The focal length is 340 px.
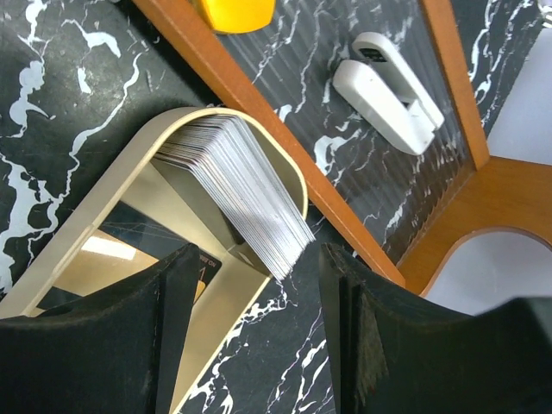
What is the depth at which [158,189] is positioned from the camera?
0.187m

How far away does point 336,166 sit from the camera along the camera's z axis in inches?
10.63

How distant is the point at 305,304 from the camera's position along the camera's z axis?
29.8 cm

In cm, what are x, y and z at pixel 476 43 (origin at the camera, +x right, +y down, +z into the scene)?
(20.1, -16.7, 33.7)

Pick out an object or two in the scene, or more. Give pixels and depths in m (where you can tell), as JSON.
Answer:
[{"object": "gold oval tray", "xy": [61, 250], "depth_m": 0.143}, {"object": "dark card", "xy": [204, 269]}]

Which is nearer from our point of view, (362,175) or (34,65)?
(34,65)

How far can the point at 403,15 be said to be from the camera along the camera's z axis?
0.260 metres

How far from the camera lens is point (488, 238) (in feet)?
1.381

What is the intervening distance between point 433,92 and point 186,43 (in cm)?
23.7

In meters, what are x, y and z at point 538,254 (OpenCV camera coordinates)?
(0.296, 0.049, 0.379)

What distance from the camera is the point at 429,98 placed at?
0.840 ft

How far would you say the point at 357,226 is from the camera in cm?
27.8

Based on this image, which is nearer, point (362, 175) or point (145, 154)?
point (145, 154)

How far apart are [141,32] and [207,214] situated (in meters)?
0.098

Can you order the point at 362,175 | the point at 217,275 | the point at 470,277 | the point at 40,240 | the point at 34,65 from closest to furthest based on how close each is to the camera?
the point at 34,65 < the point at 40,240 < the point at 217,275 < the point at 362,175 < the point at 470,277

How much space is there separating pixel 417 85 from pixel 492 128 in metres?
0.235

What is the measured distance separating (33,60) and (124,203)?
74mm

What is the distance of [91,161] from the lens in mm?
168
